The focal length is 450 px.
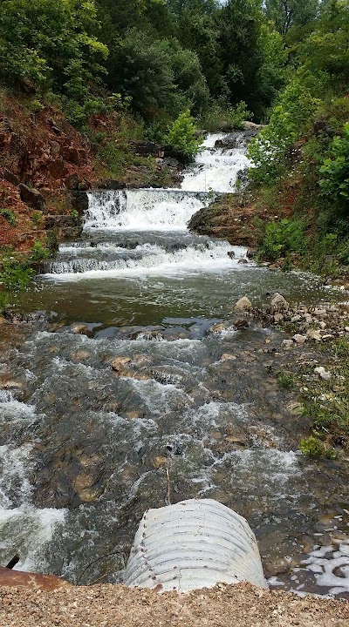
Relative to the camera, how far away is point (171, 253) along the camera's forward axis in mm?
11367

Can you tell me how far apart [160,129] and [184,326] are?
55.3 ft

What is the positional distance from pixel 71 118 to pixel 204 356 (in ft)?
43.9

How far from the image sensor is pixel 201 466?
12.2 ft

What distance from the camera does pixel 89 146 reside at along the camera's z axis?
1650 centimetres

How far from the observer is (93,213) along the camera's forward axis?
1416 cm

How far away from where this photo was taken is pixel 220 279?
9852mm

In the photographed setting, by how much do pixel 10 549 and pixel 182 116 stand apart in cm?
1915

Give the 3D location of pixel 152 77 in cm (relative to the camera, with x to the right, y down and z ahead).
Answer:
(-101, -1074, 2053)

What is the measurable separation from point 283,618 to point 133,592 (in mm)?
604

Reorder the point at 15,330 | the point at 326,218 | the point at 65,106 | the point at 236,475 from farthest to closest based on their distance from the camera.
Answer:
the point at 65,106 → the point at 326,218 → the point at 15,330 → the point at 236,475

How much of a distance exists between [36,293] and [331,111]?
964 centimetres

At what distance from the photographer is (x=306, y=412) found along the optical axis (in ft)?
14.2

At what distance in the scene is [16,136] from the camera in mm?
12180

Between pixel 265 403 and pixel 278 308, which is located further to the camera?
pixel 278 308

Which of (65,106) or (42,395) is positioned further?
(65,106)

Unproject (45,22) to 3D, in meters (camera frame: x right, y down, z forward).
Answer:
(-4.48, -10.15, 15.69)

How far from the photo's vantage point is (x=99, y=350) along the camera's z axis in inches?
232

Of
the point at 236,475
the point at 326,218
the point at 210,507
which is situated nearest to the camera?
the point at 210,507

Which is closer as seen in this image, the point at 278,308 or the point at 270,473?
the point at 270,473

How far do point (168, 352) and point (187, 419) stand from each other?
5.31ft

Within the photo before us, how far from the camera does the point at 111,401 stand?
4.68 m

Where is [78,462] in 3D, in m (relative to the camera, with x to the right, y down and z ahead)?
(-0.80, 1.26, 3.80)
